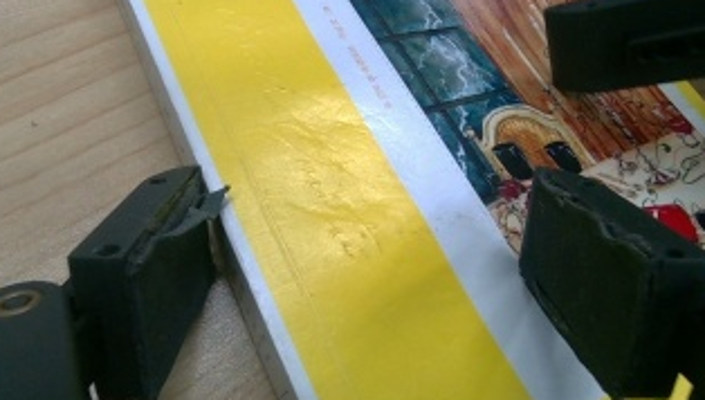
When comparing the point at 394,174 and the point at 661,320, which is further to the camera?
the point at 394,174

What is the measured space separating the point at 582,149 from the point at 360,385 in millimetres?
79

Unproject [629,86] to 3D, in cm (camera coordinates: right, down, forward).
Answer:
(6.7, -2.7, 12.0)

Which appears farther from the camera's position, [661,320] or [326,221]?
[326,221]

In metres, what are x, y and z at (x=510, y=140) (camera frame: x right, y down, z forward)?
(0.036, -0.014, 0.113)

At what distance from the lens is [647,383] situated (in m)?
0.070

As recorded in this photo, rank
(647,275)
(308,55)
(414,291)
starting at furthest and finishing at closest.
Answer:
(308,55) > (414,291) > (647,275)

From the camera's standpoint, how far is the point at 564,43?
4.61 inches

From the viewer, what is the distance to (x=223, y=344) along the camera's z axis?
9.9 cm

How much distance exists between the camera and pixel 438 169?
104mm

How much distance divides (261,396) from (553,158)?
82 mm

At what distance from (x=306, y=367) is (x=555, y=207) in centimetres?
4.9

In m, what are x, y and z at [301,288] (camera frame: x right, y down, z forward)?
(-0.009, 0.015, 0.084)

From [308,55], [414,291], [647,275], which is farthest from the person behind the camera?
[308,55]

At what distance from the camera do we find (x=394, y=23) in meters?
0.131

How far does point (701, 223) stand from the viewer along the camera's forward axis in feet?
0.390

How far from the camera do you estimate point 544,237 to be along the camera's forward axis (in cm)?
8.8

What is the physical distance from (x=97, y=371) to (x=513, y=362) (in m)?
0.068

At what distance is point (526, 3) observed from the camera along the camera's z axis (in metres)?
0.151

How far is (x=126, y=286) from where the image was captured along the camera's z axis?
6.2 centimetres

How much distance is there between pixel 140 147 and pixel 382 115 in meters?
0.059

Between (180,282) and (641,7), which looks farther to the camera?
(641,7)

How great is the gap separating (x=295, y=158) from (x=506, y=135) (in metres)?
0.050
